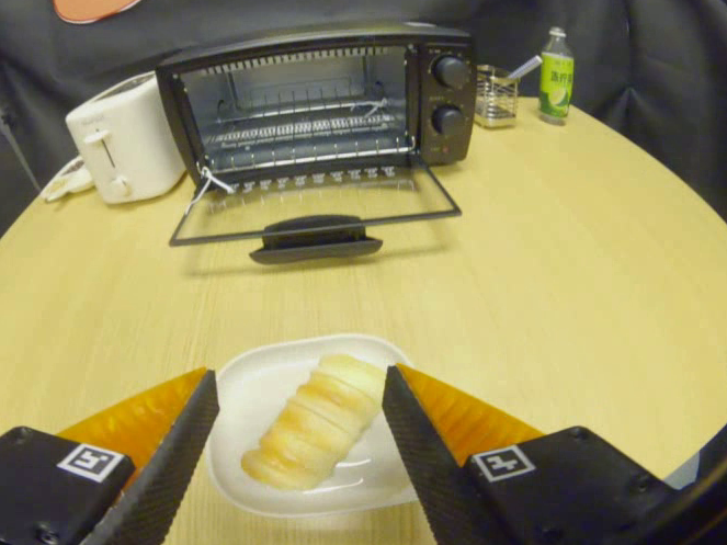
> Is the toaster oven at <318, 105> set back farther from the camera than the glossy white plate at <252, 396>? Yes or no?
Yes.
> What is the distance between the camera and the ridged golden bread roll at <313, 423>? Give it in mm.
168 mm.
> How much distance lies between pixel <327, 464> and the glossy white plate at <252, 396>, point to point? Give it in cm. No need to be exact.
8 cm.
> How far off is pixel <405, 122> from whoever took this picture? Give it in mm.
364 mm.
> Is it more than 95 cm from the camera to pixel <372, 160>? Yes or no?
No.
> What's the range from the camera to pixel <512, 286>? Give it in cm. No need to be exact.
28 cm.
